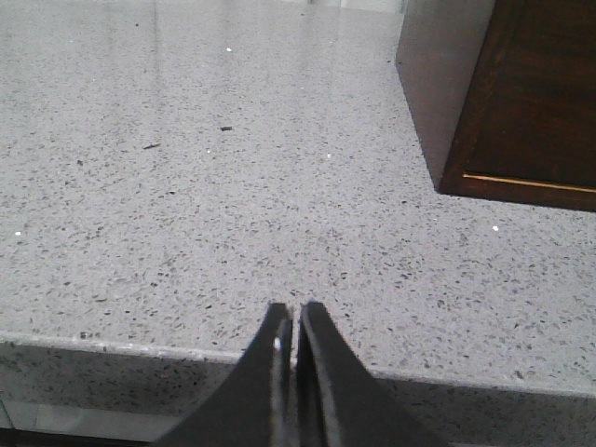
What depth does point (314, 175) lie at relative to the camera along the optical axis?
276 mm

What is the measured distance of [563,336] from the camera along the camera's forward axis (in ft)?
0.622

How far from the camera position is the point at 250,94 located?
1.218ft

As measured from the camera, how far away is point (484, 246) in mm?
233

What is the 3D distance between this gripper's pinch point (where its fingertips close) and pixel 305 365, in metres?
0.017

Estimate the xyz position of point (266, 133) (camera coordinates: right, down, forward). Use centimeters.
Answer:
(-2.2, -4.9, 31.7)

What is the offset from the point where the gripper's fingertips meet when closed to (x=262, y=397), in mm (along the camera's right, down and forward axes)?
(-5, -3, -44)

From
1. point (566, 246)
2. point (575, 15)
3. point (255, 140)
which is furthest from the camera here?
point (255, 140)

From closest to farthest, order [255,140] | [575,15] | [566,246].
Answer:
[575,15] → [566,246] → [255,140]

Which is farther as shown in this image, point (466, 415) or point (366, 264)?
point (366, 264)

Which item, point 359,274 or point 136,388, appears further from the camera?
point 359,274

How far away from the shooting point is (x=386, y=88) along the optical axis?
406mm

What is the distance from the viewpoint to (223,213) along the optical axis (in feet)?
0.784

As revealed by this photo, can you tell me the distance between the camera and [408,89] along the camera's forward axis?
378 mm

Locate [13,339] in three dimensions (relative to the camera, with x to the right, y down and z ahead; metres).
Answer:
(-0.105, 0.049, 0.170)

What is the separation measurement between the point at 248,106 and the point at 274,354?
28.8 centimetres

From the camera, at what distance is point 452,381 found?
170mm

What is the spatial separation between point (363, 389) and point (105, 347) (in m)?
0.127

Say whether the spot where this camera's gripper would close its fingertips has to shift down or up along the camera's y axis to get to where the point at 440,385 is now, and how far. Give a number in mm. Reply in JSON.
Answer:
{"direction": "down", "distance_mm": 33}

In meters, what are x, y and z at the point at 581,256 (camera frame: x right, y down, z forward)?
(0.142, 0.026, 0.232)

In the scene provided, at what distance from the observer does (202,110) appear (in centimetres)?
33.9

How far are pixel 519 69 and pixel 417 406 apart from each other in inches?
6.32

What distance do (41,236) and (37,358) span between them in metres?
0.065

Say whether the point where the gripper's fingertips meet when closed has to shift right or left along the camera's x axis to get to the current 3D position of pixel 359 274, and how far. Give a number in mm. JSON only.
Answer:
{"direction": "right", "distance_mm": 29}

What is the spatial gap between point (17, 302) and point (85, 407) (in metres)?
0.050

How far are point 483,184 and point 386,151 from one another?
0.234ft
